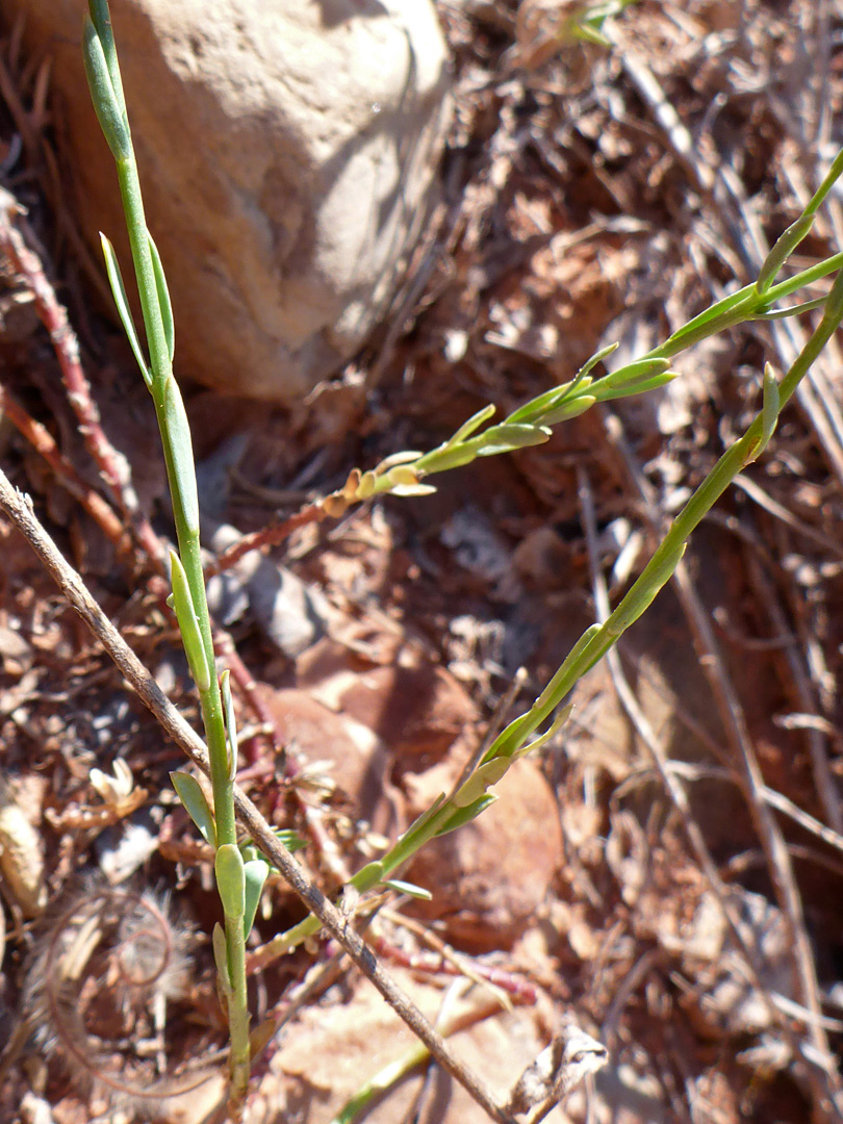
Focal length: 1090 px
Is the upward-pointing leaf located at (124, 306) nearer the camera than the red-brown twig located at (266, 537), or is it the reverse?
upward-pointing leaf
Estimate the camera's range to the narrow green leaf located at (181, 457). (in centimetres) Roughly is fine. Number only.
9
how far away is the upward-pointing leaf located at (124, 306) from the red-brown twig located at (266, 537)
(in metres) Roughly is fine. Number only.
0.04
